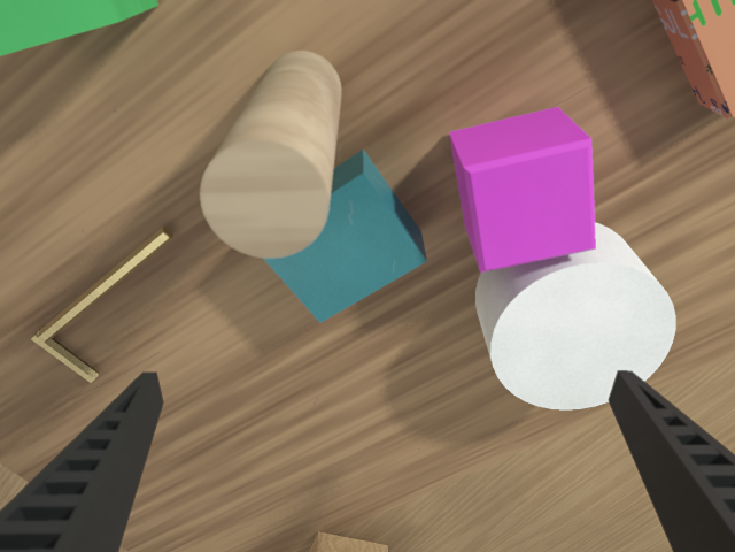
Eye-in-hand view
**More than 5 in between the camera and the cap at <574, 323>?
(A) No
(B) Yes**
B

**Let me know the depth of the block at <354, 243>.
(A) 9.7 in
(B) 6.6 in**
B

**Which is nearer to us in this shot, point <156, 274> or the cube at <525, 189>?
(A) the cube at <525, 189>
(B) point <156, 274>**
A

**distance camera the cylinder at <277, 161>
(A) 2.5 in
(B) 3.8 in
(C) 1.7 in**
B

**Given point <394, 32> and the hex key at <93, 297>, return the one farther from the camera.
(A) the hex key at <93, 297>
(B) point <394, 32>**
A

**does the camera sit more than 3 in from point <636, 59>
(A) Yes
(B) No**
A

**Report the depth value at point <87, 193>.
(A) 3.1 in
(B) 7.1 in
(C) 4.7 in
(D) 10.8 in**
B

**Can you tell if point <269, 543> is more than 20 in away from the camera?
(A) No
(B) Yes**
A

